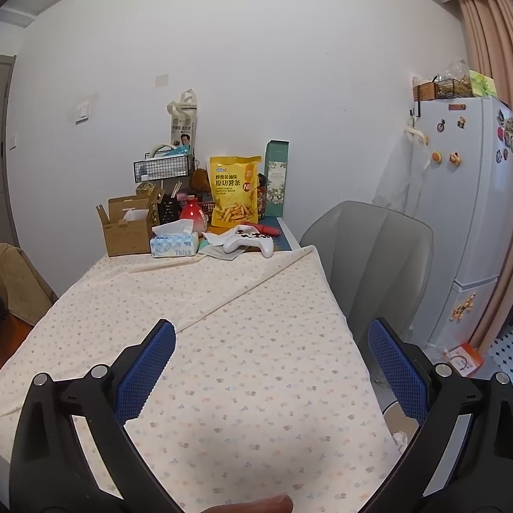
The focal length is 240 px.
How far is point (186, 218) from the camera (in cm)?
80.6
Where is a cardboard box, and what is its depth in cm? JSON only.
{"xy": [124, 237], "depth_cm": 67.3}
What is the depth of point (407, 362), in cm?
7.3
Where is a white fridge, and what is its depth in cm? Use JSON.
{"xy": [469, 198], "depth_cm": 77.1}
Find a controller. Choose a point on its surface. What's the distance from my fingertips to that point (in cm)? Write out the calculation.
Where the fingertips would meet: at (270, 316), depth ≈ 13.1 cm
Controller: at (261, 241), depth ≈ 72.7 cm
Ahead = object depth − fingertip depth = 72.7 − 13.1 = 59.6 cm
Right of the fingertips ≈ -2.8 cm
Down from the fingertips ≈ -6.9 cm
Distance = √(ahead² + right² + down²) = √(59.6² + (-2.8)² + (-6.9)²) = 60.1 cm
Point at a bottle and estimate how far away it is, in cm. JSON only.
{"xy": [192, 210], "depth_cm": 81.3}
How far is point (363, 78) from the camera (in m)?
0.949
